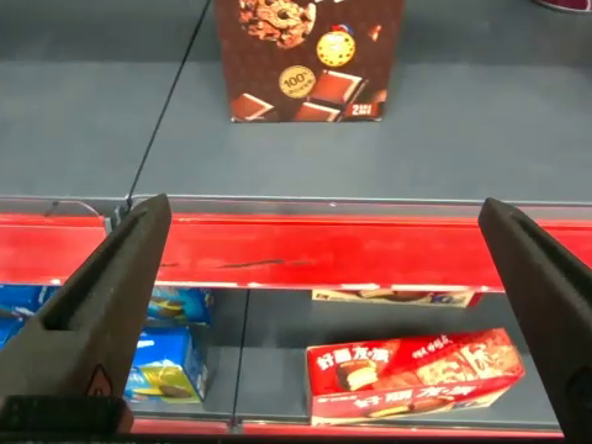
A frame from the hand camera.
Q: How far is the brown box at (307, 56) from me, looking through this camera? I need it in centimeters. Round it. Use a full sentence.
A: The brown box at (307, 56) has a depth from the camera of 21 cm.
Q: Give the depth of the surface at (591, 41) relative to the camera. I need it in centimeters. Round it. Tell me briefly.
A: The surface at (591, 41) sits 29 cm from the camera.
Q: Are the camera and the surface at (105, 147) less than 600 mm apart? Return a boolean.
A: true
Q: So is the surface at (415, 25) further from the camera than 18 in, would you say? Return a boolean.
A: false
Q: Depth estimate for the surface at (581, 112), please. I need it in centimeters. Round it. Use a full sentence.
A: Looking through the camera, the surface at (581, 112) is about 24 cm away.
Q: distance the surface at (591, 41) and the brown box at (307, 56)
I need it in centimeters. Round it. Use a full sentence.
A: In the real scene, the surface at (591, 41) and the brown box at (307, 56) are separated by 23 cm, point to point.
